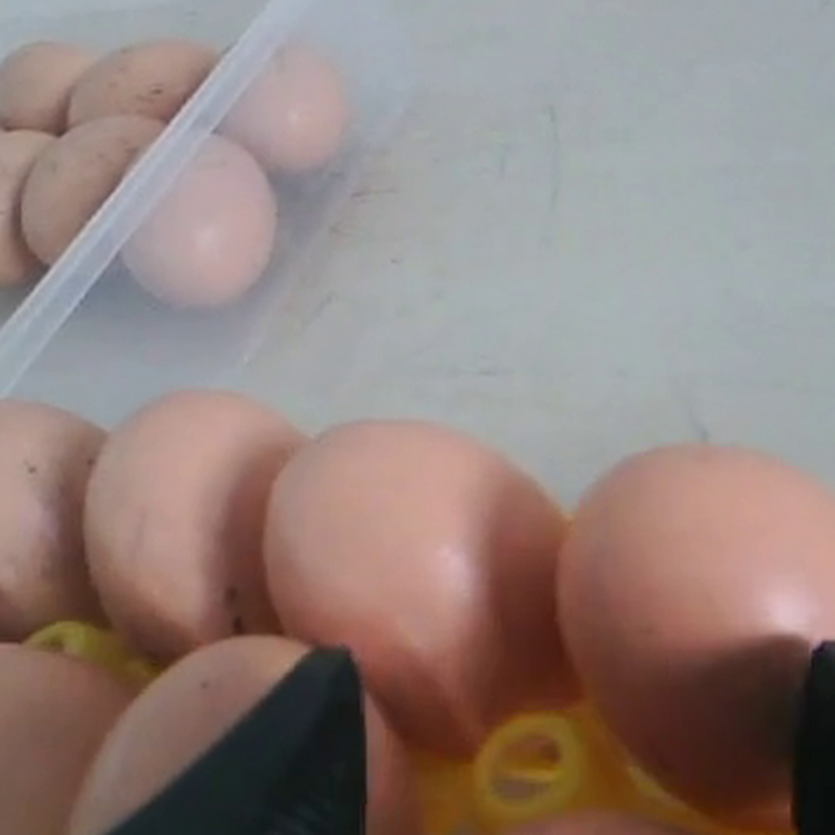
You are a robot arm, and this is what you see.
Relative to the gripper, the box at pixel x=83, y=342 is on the left.
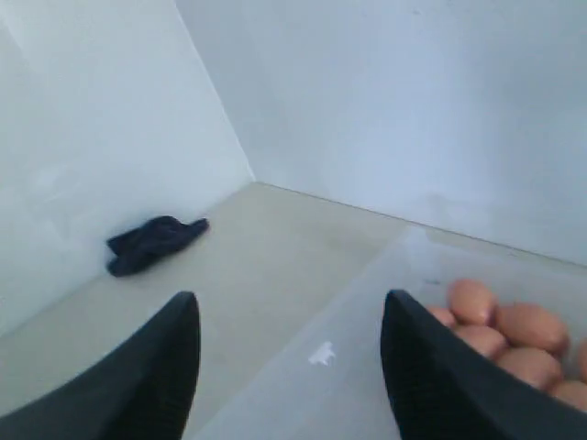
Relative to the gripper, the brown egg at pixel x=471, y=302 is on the right.
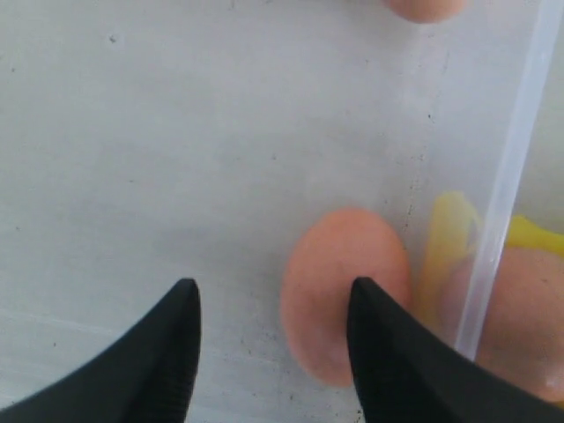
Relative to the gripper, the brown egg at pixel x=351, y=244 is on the right.
